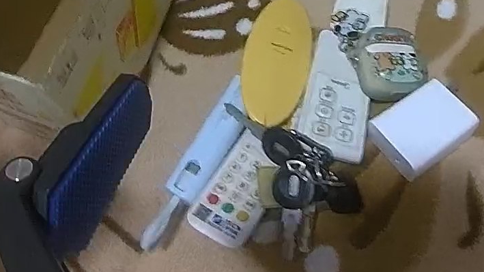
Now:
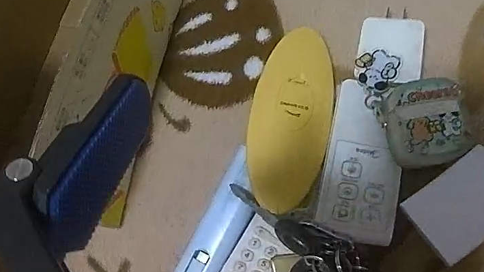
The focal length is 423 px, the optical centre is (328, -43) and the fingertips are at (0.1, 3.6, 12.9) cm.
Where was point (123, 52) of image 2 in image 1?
[136, 1]
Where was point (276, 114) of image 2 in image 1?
[266, 51]
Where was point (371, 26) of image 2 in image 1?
out of view
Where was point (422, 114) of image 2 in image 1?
[385, 50]
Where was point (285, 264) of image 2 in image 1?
[269, 173]
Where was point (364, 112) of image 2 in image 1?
[338, 55]
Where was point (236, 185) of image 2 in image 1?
[230, 105]
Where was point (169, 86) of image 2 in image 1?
[168, 41]
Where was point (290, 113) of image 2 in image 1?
[277, 51]
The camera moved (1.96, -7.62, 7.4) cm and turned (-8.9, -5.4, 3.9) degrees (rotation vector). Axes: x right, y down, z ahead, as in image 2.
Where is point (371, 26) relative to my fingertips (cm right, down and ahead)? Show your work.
In image 1: out of view, so can't triangulate
Depth by eye ≈ 29.7 cm
Right of the camera ≈ 3.0 cm
Down from the camera ≈ 5.0 cm
Offset = (right, down, depth) − fingertips = (3.0, 5.0, 29.7) − (0.1, 3.6, 12.9) = (2.9, 1.4, 16.8) cm
Would closing now pinch that exact spot? no
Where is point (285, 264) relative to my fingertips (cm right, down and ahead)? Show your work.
In image 1: (269, 173)
Lens distortion: too large to triangulate
Depth by eye ≈ 19.9 cm
Right of the camera ≈ -2.5 cm
Down from the camera ≈ 18.1 cm
Offset = (right, down, depth) − fingertips = (-2.5, 18.1, 19.9) − (0.1, 3.6, 12.9) = (-2.6, 14.5, 7.0) cm
Would closing now pinch that exact spot? no
